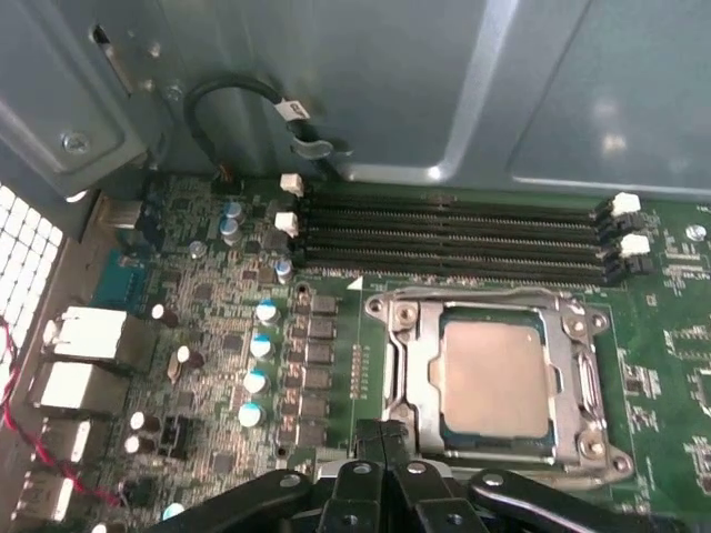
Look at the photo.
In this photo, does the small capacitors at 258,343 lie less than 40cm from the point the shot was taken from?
yes
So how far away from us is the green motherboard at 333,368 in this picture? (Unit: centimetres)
17.8cm
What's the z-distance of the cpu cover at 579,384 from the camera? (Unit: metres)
0.169m
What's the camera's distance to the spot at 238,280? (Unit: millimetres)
194mm
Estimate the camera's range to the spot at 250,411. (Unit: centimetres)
16.3cm
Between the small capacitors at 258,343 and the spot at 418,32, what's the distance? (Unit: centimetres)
12.6cm
